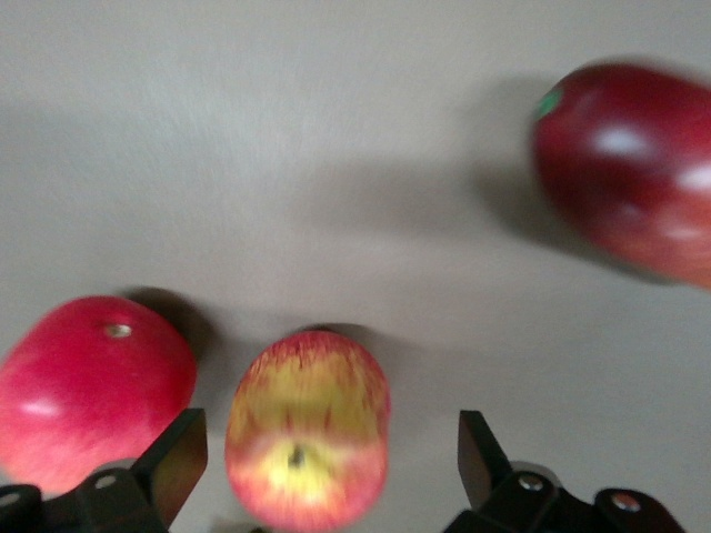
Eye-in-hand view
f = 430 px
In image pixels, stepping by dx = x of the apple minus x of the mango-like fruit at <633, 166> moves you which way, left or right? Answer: left
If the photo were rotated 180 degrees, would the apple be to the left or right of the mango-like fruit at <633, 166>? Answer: right
